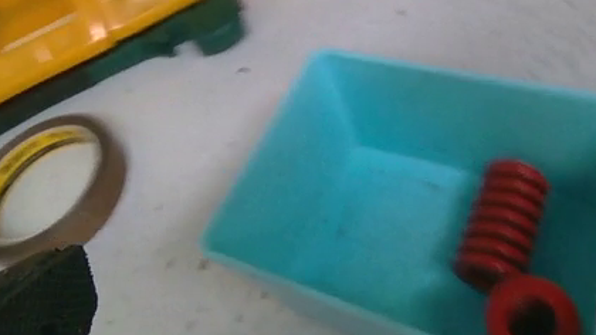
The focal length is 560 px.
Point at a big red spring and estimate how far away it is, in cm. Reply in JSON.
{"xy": [503, 217], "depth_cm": 22.7}
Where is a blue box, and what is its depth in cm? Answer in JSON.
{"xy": [312, 154], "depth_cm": 26.7}
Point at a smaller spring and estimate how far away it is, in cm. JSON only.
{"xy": [534, 324], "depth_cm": 18.9}
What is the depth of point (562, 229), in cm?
24.6
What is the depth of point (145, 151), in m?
0.349
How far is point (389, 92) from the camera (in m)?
0.258
